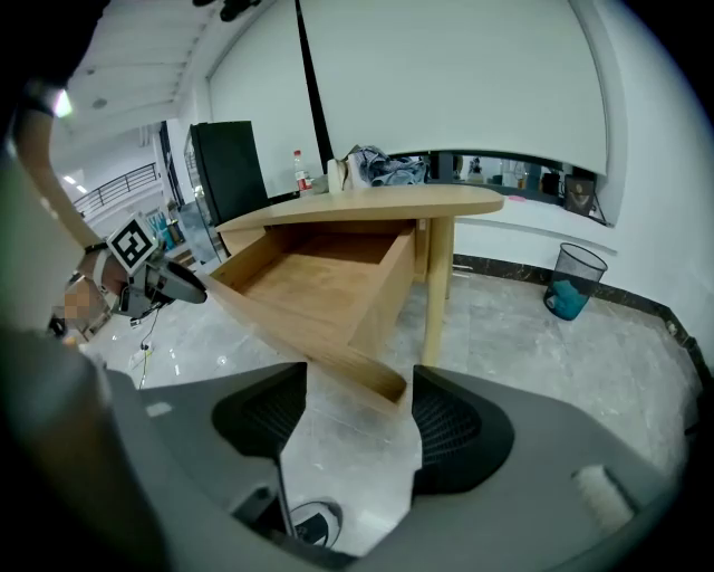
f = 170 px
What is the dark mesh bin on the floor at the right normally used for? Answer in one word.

Trash

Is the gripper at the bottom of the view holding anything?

Its jaws are apart near the front corner of a wooden piece, and it doesn't appear to be clamping anything.

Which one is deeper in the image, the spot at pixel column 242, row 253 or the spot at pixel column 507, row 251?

the spot at pixel column 507, row 251

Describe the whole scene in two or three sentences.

A light wooden table with a drawer pulled open stands in a bright room with a shiny grey tiled floor. A bottle and some bunched-up fabric are on the tabletop, with a tall black cabinet-like object to the left and a mesh bin by the wall to the right. Large pale blinds cover most of the windows behind the table.

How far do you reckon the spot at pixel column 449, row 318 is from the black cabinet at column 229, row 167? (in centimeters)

about 137.8 centimeters

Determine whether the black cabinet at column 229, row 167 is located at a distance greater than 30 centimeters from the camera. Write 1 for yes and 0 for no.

1

